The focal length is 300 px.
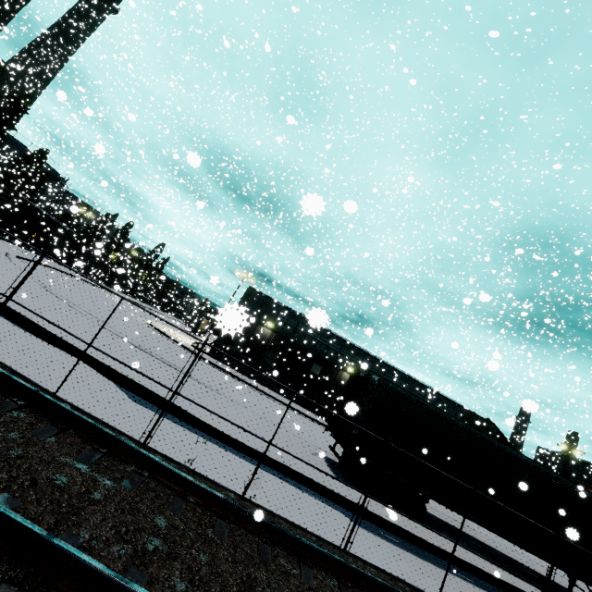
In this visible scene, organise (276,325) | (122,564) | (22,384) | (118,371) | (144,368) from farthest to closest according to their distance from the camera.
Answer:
1. (276,325)
2. (144,368)
3. (118,371)
4. (22,384)
5. (122,564)

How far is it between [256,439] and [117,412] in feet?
14.3

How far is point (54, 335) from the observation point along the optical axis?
27.8 feet

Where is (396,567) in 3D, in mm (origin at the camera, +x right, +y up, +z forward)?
(2069, -5596, 6102)

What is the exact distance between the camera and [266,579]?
3.54 meters

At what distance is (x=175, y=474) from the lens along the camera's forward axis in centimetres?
432

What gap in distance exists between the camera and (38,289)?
549 inches

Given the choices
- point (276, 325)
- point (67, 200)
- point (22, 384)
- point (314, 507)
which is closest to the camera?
point (22, 384)

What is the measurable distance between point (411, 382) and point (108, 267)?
5399cm

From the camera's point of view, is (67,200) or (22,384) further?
(67,200)

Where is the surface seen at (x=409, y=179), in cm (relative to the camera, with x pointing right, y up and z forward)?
(290, 298, 759)

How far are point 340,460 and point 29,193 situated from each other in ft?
202

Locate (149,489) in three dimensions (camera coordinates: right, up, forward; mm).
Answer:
(-1975, -2611, 3988)

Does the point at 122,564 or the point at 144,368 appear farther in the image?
the point at 144,368

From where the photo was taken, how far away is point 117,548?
2.88m

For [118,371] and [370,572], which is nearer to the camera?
[370,572]

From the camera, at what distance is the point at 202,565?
3.22m

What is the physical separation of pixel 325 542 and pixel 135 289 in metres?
72.4

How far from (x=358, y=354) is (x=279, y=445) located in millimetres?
22079

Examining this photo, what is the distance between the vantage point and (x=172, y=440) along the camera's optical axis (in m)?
6.24

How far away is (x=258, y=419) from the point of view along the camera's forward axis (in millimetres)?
12219

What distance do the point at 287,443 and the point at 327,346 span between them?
66.2 feet

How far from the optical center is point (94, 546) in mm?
2764
